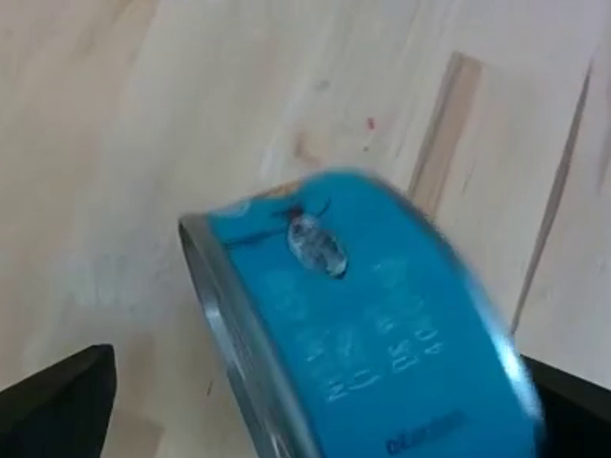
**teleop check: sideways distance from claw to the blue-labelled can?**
0.3 in to the right.

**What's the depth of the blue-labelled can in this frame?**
~2.6 in.

